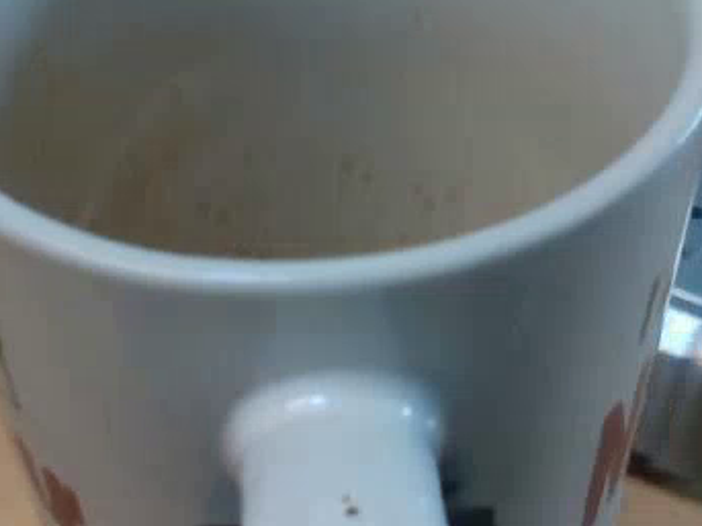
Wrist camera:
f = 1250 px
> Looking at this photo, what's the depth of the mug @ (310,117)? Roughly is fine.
18 centimeters.
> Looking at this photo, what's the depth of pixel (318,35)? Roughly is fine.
17 centimeters.
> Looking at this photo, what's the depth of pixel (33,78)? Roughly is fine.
15 centimeters.
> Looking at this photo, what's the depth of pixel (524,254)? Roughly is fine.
10 centimeters.
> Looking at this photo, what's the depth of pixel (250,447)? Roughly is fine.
10 centimeters.
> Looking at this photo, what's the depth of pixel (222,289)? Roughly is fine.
10 centimeters.
